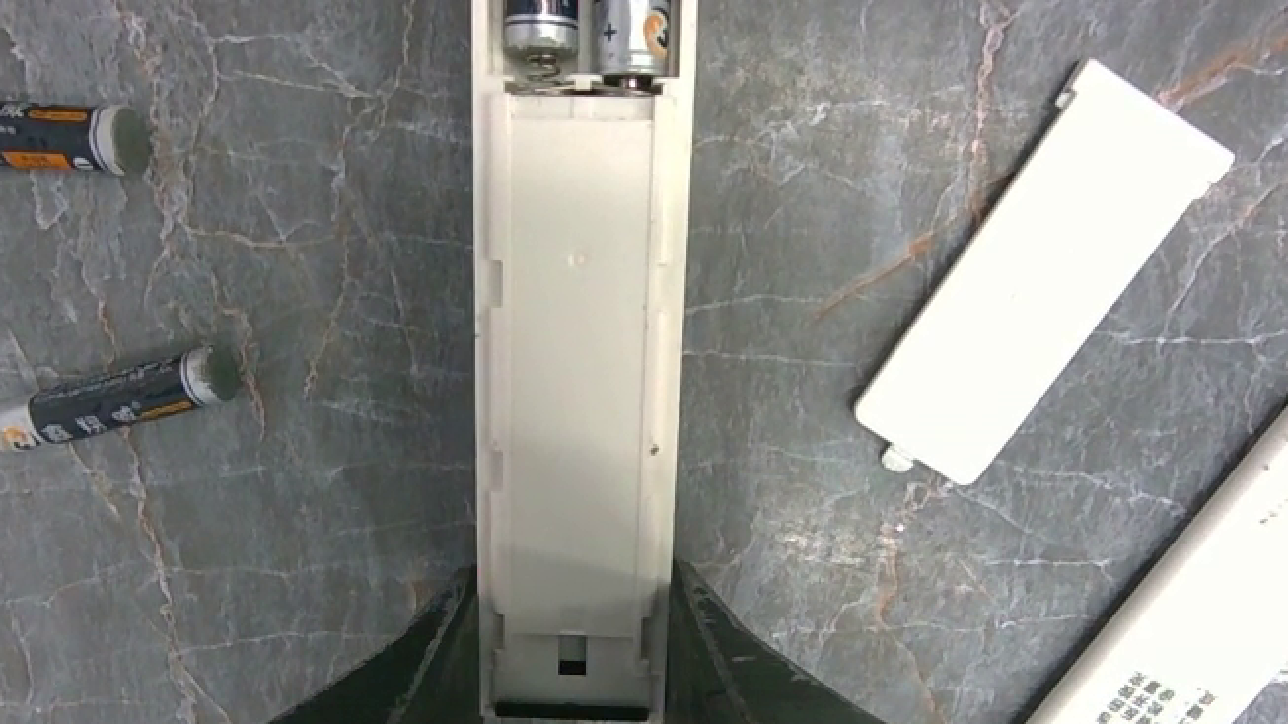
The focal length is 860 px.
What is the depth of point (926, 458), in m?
0.14
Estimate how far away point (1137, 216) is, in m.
0.13
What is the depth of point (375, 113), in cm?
13.3
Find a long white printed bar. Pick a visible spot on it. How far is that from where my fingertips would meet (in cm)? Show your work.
Where the fingertips would meet: pixel (574, 583), depth ≈ 14.9 cm
Long white printed bar: pixel (1127, 162), depth ≈ 12.5 cm
Ahead = object depth - fingertip depth = 12.5 - 14.9 = -2.4 cm
Right of the fingertips ≈ 8.2 cm
Down from the fingertips ≈ -6.5 cm
Straight-line distance = sqrt(ahead^2 + right^2 + down^2) = sqrt((-2.4)^2 + 8.2^2 + (-6.5)^2) = 10.7 cm
